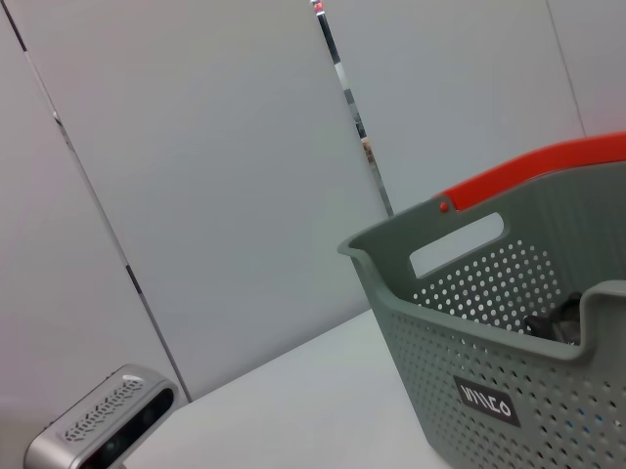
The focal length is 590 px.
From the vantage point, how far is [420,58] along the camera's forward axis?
0.77m

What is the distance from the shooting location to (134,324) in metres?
0.84

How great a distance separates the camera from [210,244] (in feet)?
2.81

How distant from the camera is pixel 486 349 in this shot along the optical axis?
1.074ft

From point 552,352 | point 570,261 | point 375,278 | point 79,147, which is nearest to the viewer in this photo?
point 552,352

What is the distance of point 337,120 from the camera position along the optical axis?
89.6 centimetres

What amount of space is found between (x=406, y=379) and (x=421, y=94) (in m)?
0.45

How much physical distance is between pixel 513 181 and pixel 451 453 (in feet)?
0.83

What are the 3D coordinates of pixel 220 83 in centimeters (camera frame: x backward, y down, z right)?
(-83.9, -21.8, -13.8)

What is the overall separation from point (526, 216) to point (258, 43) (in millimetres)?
478

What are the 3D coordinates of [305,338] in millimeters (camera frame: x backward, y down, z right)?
(-915, 156, -20)

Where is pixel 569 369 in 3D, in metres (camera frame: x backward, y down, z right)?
(-0.274, 0.061, 0.115)

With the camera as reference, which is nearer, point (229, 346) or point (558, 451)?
point (558, 451)

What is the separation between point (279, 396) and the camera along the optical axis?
0.73 meters

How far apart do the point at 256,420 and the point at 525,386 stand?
0.45m

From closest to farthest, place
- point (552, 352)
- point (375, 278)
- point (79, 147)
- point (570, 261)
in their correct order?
point (552, 352)
point (375, 278)
point (570, 261)
point (79, 147)

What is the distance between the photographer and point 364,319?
0.89 metres

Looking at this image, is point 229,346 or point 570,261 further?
point 229,346

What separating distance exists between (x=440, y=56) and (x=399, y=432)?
453 millimetres

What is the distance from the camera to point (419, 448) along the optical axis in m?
0.52

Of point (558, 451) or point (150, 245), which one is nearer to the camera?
point (558, 451)

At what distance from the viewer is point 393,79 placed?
32.48 inches

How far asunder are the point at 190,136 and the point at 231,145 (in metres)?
0.06
